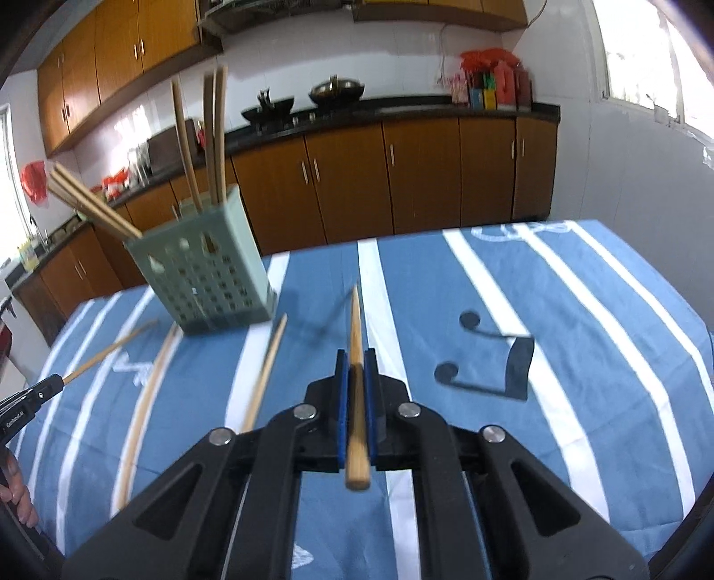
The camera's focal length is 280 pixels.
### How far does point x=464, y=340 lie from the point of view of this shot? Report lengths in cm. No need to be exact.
~24 centimetres.

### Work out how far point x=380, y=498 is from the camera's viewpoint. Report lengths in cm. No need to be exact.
~14 centimetres.

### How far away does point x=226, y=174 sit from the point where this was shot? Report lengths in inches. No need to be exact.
~47 inches.

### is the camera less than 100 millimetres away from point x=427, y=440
Yes.

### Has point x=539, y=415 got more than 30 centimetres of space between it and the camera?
No.

